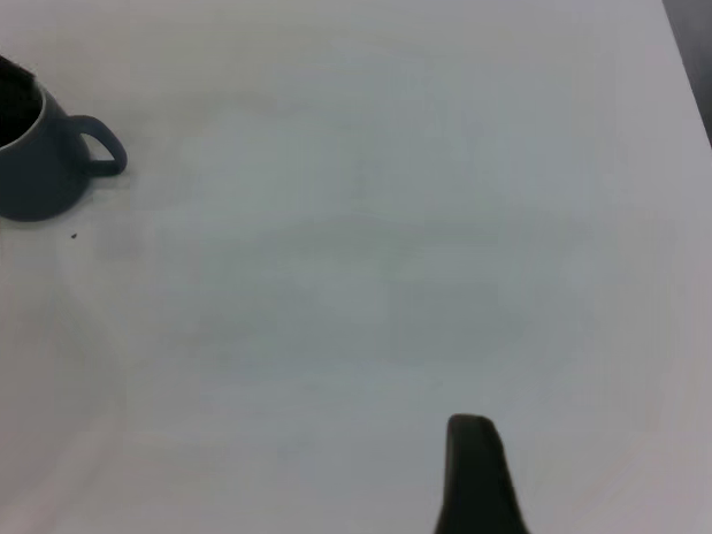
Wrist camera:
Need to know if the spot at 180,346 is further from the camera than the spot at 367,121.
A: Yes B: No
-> B
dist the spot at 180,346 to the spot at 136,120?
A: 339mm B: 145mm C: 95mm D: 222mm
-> D
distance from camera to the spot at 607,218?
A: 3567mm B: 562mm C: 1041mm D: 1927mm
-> B
